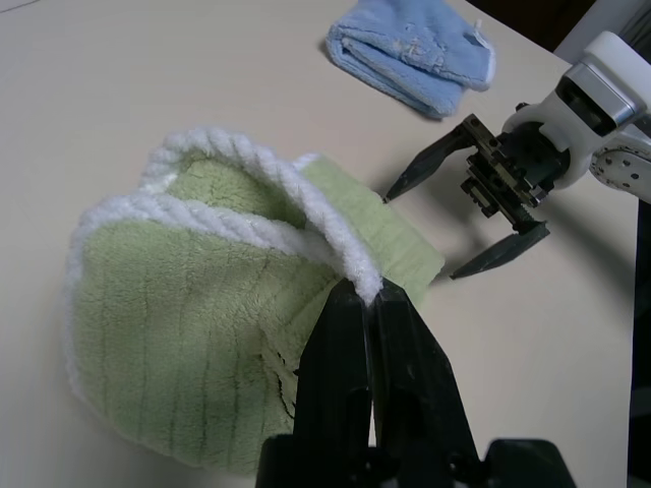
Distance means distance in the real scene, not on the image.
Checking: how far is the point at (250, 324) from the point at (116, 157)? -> 0.222 meters
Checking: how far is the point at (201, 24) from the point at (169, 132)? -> 0.146 meters
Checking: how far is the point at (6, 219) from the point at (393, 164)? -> 0.287 meters
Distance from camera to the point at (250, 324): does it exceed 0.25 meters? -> No
